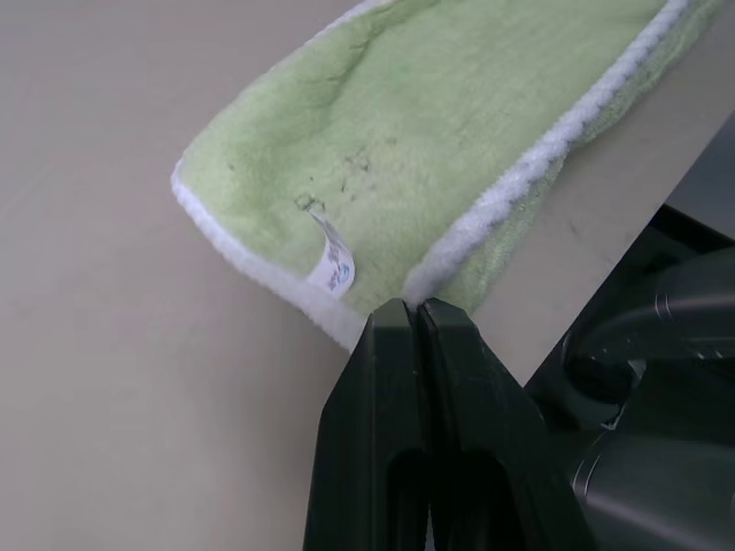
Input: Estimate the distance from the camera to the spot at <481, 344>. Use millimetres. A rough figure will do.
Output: approximately 74 millimetres
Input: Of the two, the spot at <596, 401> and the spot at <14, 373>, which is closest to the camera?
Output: the spot at <14, 373>
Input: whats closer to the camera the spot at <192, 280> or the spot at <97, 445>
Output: the spot at <97, 445>
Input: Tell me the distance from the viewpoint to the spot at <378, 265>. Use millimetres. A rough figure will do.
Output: approximately 141 millimetres
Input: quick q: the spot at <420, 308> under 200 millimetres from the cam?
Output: yes
